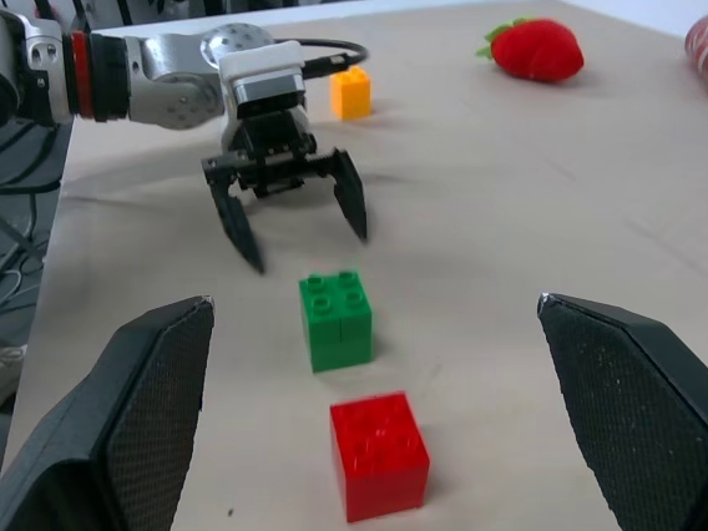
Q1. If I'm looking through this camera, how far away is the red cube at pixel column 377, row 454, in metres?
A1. ~0.165 m

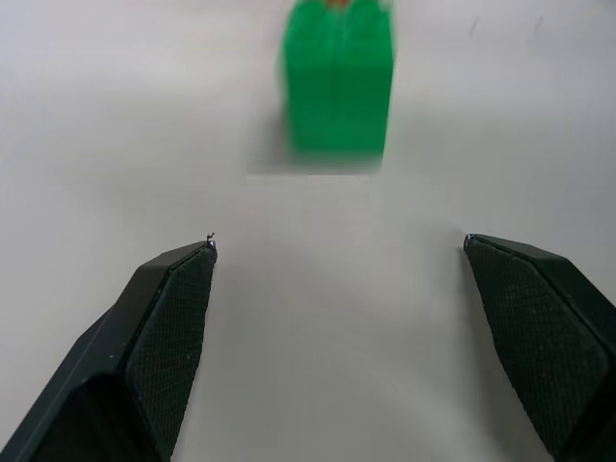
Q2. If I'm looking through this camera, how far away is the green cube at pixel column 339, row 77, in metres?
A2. ~0.104 m

